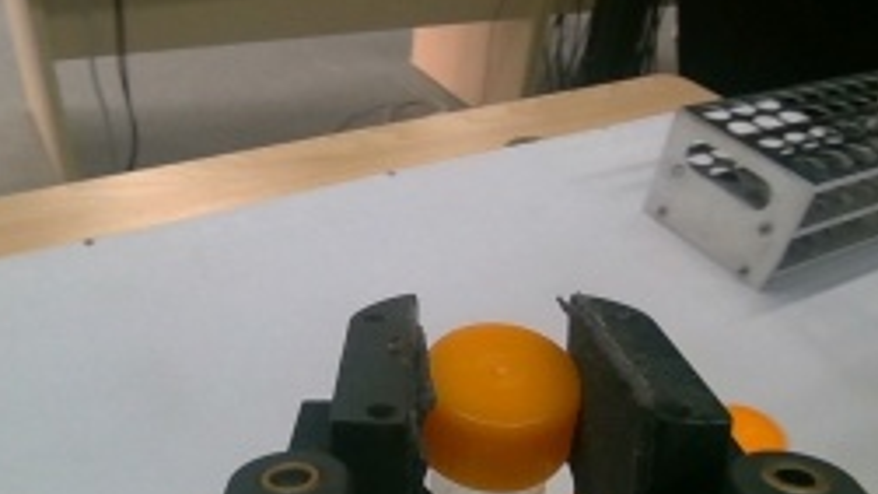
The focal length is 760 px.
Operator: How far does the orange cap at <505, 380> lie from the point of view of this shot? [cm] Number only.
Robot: 9.6
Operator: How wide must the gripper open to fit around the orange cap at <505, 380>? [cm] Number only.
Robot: 1.8
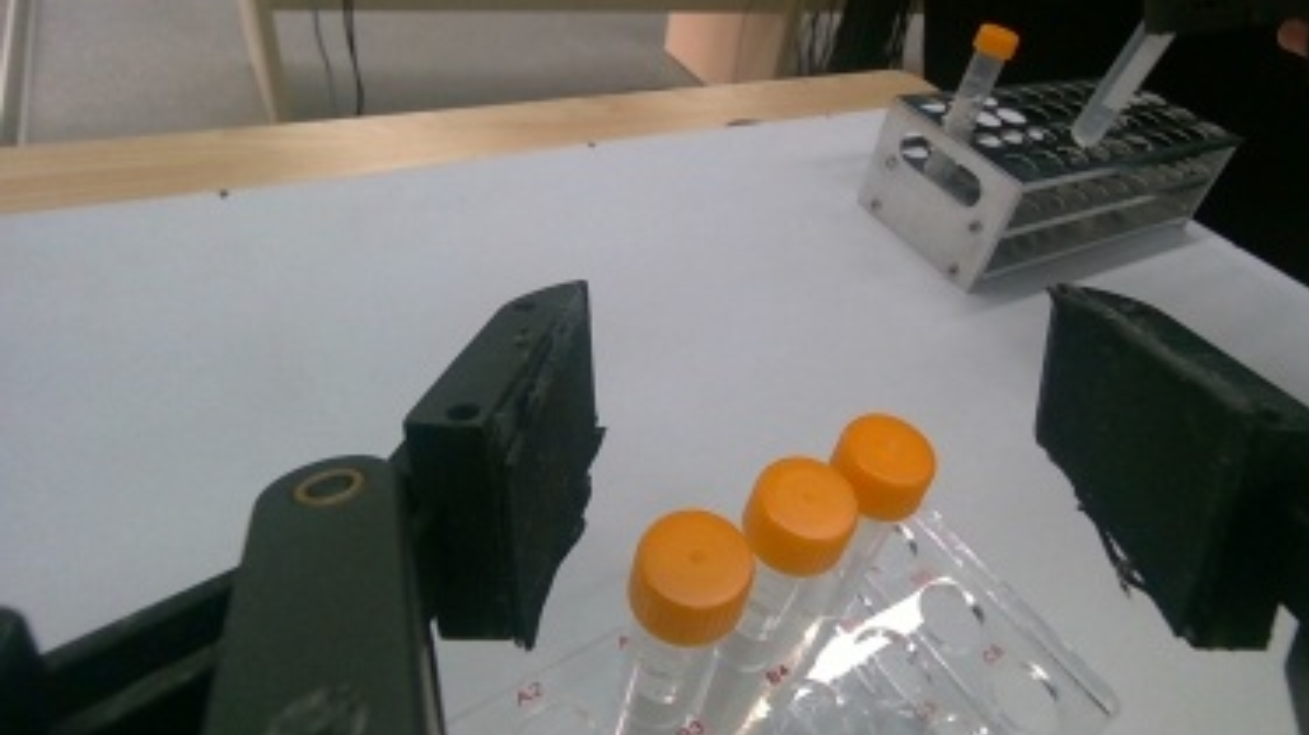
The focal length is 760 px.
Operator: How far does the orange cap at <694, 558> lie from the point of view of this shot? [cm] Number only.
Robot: 13.1
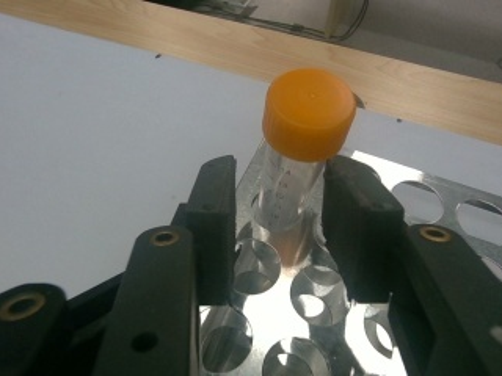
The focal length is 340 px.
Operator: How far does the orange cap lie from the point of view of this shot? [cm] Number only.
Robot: 7.6
